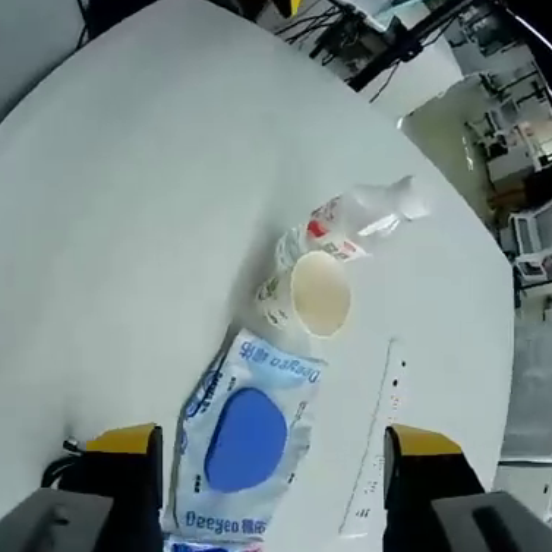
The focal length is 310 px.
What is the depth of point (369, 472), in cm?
35.0
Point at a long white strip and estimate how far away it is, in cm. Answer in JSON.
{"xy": [375, 432], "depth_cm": 36.6}
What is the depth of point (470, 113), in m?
3.244
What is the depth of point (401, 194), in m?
0.204
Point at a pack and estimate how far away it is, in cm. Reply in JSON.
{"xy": [251, 461], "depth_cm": 26.7}
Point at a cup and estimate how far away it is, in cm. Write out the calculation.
Location: (316, 293)
Edges: (287, 268), (333, 334)
Span in pixels = sqrt((333 - 287)^2 + (334 - 268)^2) = 80 px
Actual span ≈ 6.9 cm
Depth = focal length * actual span / span in pixels = 310 * 6.9 / 80 = 26.7 cm
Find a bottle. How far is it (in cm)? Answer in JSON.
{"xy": [353, 220], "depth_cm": 23.7}
